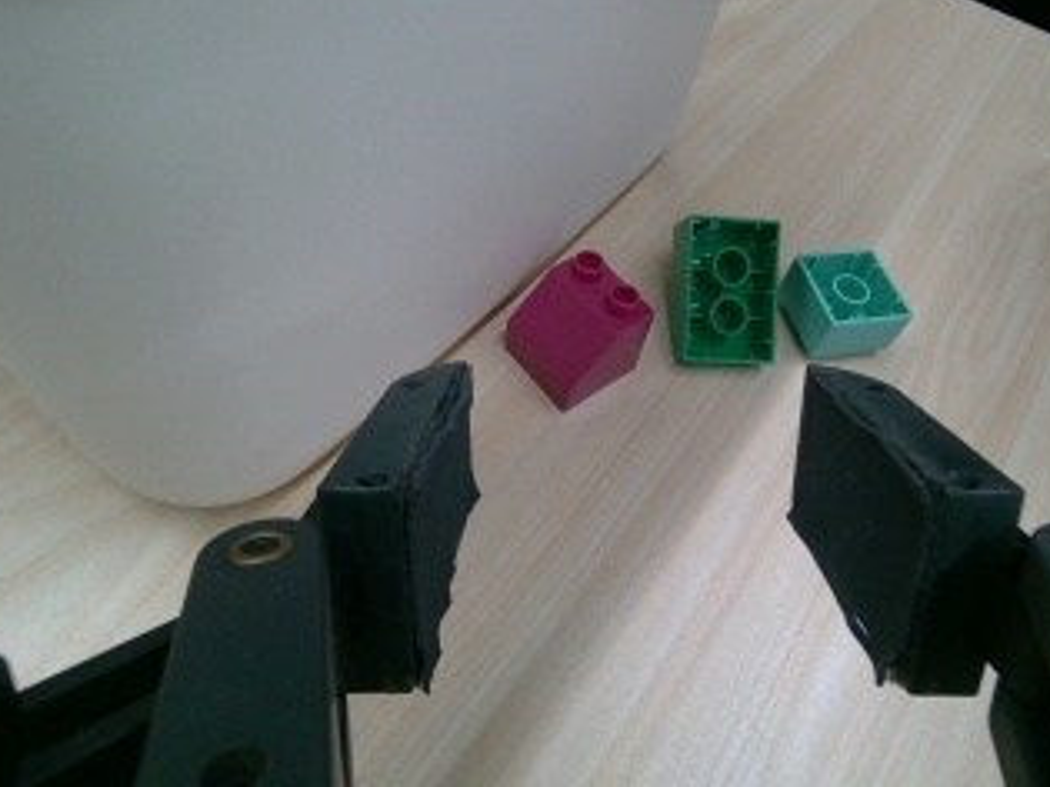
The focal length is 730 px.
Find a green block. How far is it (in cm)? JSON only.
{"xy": [728, 288], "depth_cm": 24.2}
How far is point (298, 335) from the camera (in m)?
0.156
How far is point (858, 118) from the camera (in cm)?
34.7
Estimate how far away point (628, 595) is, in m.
0.198
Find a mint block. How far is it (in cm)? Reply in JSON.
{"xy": [848, 301], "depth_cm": 24.4}
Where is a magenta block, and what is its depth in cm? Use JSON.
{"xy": [585, 331], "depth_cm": 21.6}
